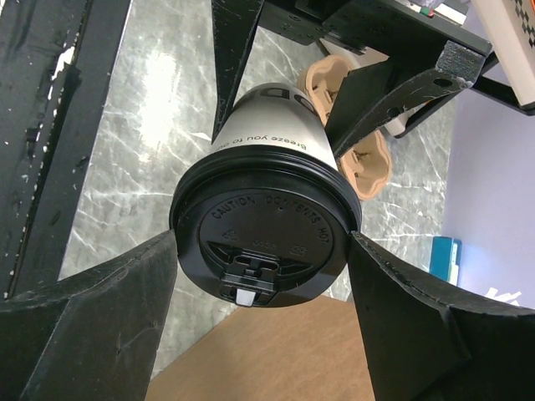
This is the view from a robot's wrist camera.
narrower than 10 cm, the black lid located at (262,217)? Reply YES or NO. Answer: YES
